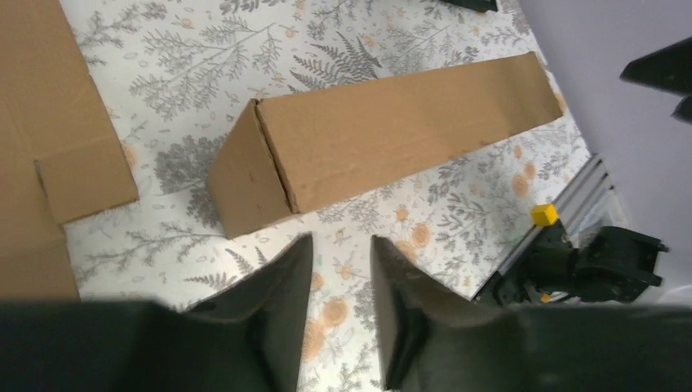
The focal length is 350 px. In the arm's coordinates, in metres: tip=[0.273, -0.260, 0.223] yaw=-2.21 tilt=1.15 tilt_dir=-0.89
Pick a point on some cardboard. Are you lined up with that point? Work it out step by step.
Cardboard: at (323, 144)
Going straight down, the gripper lands at: (239, 260)
Offset right in the image: about 0.001 m
Offset up in the image: about 0.053 m
Image right, in the arm's axes = (cos(yaw), sin(yaw)) = (cos(-2.21), sin(-2.21)) = (-0.597, -0.803)
Image up, in the arm's axes = (-sin(yaw), cos(yaw)) = (0.803, -0.597)
Move = offset right * image right + offset up * image up = 0.001 * (-0.597, -0.803) + 0.053 * (0.803, -0.597) = (0.042, -0.032) m
New position = tip + move = (0.273, -0.260) + (0.042, -0.032) = (0.315, -0.292) m
Distance to move = sqrt(0.042^2 + (-0.032)^2) = 0.053 m
Lined up (within 0.02 m)? 0.053 >= 0.02, so no
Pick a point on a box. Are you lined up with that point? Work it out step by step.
Box: at (65, 175)
Going straight down, the gripper lands at: (239, 260)
Offset right in the image: about -0.138 m
Offset up in the image: about 0.060 m
Image right, in the arm's axes = (cos(yaw), sin(yaw)) = (cos(-2.21), sin(-2.21)) = (-0.597, -0.803)
Image up, in the arm's axes = (-sin(yaw), cos(yaw)) = (0.803, -0.597)
Move = offset right * image right + offset up * image up = -0.138 * (-0.597, -0.803) + 0.060 * (0.803, -0.597) = (0.131, 0.075) m
New position = tip + move = (0.273, -0.260) + (0.131, 0.075) = (0.404, -0.185) m
Distance to move = sqrt(0.131^2 + 0.075^2) = 0.151 m
Lined up (within 0.02 m)? 0.151 >= 0.02, so no
